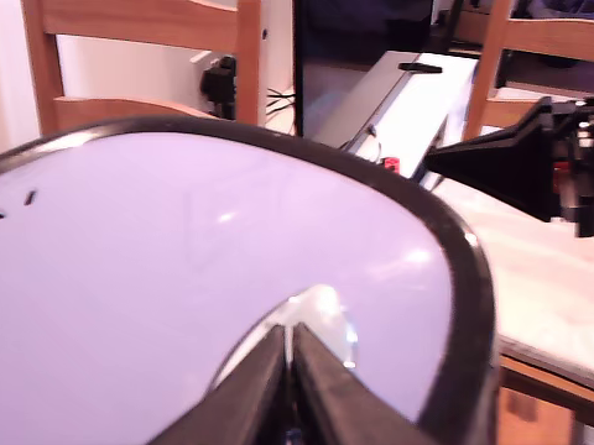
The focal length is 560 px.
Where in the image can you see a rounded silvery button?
[322,314]

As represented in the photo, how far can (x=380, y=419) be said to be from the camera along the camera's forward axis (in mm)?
88

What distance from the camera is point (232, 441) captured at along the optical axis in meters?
0.081

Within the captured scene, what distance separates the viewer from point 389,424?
0.283 ft

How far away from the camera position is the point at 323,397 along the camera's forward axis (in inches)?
3.74

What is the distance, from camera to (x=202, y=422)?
87 mm

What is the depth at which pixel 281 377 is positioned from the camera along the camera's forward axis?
111 millimetres
